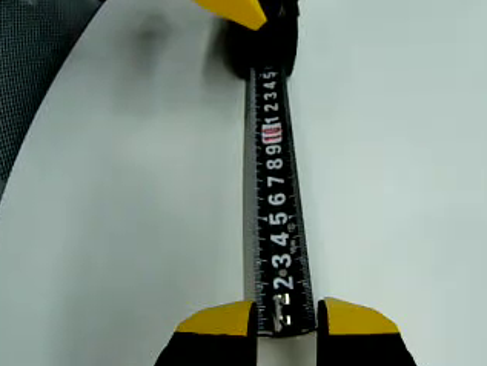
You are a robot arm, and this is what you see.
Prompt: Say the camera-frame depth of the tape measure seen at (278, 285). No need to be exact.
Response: 12 cm, roughly.

